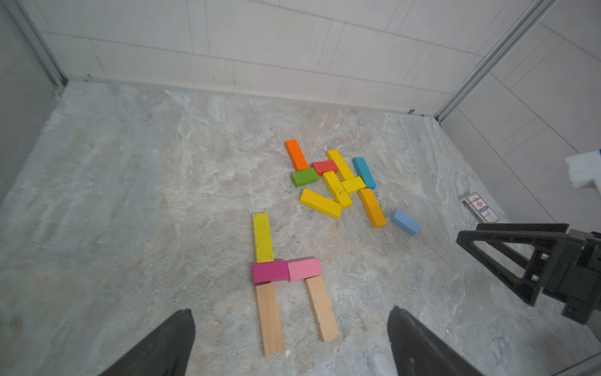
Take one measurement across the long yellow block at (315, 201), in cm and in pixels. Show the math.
Actual size ≈ 8.8 cm
Opposite edges: (301, 195), (340, 213)
Size in pixels = √((340 - 301)² + (213 - 195)²) = 43 px
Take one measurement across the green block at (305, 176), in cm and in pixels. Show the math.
Actual size ≈ 6.1 cm
Opposite edges: (292, 181), (317, 173)
Size in pixels = √((317 - 292)² + (181 - 173)²) = 26 px
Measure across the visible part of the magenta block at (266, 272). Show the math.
Actual size ≈ 5.8 cm
Opposite edges: (252, 274), (288, 270)
Size in pixels = √((288 - 252)² + (274 - 270)²) = 36 px
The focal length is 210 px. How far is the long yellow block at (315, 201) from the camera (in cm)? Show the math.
Distance from the camera = focal length × actual size / size in pixels = 210 × 8.8 / 43 = 43.0 cm
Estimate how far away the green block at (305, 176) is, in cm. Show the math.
Distance from the camera = focal length × actual size / size in pixels = 210 × 6.1 / 26 = 49.3 cm
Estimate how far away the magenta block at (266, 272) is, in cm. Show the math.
Distance from the camera = focal length × actual size / size in pixels = 210 × 5.8 / 36 = 33.8 cm
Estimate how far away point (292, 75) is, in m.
0.575
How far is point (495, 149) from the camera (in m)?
0.644
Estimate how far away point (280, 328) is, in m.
0.309
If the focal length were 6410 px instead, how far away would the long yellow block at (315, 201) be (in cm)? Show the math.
Distance from the camera = focal length × actual size / size in pixels = 6410 × 8.8 / 43 = 1311.8 cm
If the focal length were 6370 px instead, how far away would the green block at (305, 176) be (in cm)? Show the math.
Distance from the camera = focal length × actual size / size in pixels = 6370 × 6.1 / 26 = 1494.5 cm
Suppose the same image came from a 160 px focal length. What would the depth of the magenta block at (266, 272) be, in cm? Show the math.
Distance from the camera = focal length × actual size / size in pixels = 160 × 5.8 / 36 = 25.8 cm
